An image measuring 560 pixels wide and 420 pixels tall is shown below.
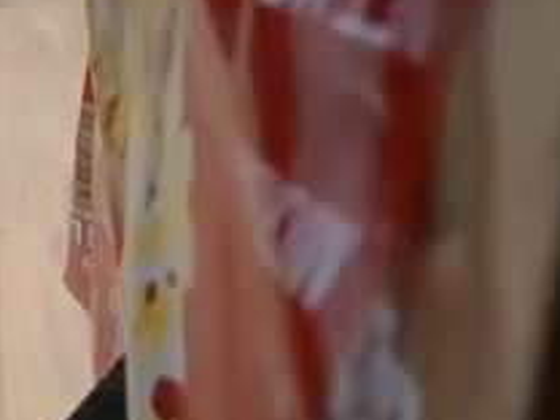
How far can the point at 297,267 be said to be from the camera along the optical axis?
0.062 m

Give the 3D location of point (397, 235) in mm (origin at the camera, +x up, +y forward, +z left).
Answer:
(-2, 58, -7)

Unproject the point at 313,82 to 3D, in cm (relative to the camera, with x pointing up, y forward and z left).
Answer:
(0.9, 6.2, -0.2)

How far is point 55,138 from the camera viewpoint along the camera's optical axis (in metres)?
0.309

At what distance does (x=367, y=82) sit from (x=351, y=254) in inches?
0.44

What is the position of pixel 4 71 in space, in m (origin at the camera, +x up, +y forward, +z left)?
(0.056, 0.340, 0.111)

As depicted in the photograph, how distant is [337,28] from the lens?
6.0cm

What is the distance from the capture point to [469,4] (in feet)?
0.178

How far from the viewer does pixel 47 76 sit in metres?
0.335

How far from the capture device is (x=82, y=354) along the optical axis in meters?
0.244

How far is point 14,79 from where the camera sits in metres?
0.335

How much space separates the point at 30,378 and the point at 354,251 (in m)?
0.201

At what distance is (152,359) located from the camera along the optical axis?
0.075m

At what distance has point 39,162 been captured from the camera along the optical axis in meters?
0.301

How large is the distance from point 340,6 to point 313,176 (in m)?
0.011
